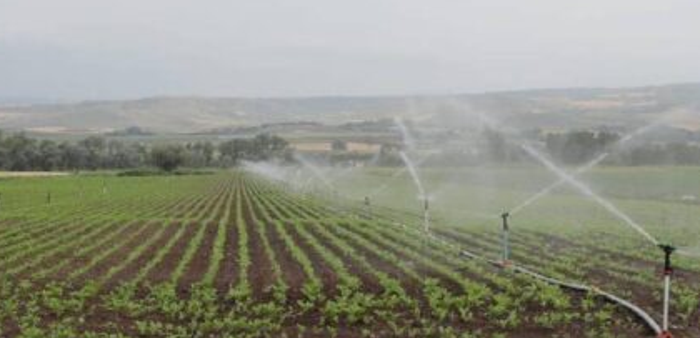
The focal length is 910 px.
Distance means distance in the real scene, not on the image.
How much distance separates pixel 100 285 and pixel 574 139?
30940mm

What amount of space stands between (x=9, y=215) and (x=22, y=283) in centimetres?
2308

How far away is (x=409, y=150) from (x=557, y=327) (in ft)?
122

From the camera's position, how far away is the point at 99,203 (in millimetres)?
50034

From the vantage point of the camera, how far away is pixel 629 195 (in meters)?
53.1

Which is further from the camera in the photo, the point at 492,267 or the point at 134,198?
the point at 134,198

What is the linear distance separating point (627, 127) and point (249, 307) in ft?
88.3

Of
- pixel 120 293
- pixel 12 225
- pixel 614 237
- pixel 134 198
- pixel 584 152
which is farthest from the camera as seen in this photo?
pixel 134 198

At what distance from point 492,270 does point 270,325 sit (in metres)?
6.42

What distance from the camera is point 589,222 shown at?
33.0 metres

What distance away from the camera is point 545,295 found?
1417 centimetres

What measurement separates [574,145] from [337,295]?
31.1 m

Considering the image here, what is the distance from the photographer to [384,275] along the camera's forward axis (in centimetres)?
1687

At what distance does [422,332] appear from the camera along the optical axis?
11750 millimetres

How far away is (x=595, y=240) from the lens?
969 inches

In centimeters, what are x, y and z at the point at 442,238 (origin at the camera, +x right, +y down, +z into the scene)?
(259, 196, 2522)

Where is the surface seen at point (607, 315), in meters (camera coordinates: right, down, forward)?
(3.64, 2.07, 12.46)

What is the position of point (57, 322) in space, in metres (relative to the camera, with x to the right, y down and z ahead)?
(-4.14, 2.20, 13.41)

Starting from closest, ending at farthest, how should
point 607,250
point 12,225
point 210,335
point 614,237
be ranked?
point 210,335
point 607,250
point 614,237
point 12,225

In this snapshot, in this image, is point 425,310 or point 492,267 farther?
point 492,267

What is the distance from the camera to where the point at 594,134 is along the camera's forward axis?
138 feet

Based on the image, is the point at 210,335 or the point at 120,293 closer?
the point at 210,335

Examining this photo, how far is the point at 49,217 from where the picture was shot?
1509 inches
